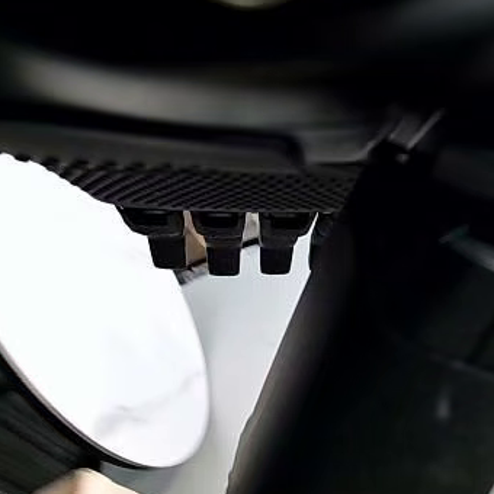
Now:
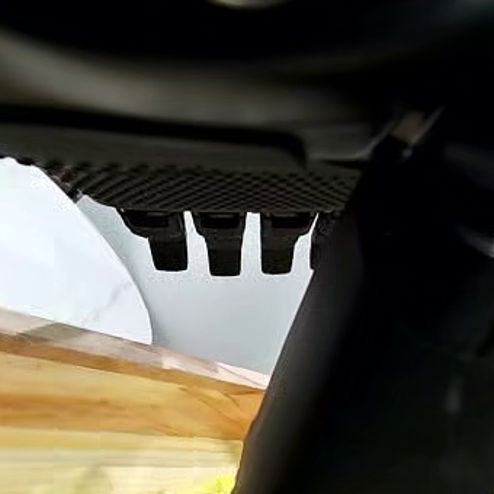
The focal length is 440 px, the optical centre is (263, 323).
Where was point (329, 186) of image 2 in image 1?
on the gripper
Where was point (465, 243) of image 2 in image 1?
on the gripper
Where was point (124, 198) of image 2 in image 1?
on the gripper
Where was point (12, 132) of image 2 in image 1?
on the gripper
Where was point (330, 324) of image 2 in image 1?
on the gripper
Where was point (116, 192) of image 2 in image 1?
on the gripper
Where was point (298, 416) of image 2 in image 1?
on the gripper
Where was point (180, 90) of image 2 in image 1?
on the gripper
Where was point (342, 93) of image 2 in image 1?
on the gripper
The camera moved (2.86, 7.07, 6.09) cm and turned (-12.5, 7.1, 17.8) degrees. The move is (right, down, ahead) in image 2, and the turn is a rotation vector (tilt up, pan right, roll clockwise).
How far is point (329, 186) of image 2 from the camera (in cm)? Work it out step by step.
Match in image 1: it moves with the camera, so can't triangulate
Depth by eye ~ 6.7 cm
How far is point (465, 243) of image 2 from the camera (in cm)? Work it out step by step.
Match in image 1: it moves with the camera, so can't triangulate
Depth by eye ~ 4.4 cm
